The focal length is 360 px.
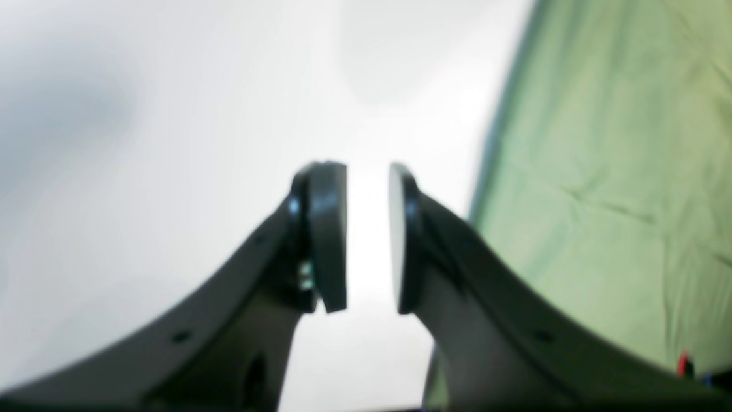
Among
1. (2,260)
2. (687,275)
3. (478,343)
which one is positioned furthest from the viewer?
(687,275)

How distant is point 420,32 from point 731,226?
711 mm

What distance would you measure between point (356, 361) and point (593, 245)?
288mm

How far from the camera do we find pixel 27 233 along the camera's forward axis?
151mm

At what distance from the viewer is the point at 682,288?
0.515m

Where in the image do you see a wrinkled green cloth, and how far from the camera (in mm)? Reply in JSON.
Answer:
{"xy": [633, 174], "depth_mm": 406}

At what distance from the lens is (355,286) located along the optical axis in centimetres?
23.6

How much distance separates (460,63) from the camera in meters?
0.264

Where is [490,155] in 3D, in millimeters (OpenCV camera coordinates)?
(100, -40, 287)

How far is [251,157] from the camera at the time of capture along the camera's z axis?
0.642 feet

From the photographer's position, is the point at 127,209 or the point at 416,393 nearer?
the point at 127,209

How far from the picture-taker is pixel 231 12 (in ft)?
0.608

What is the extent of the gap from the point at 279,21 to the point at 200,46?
4.5 cm

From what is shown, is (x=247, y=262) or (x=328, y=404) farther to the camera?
(x=328, y=404)

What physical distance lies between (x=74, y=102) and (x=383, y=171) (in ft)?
0.534

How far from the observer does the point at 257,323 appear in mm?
71

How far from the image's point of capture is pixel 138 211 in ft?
0.562

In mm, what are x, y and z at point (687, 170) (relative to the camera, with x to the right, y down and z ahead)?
(440, -48, 484)
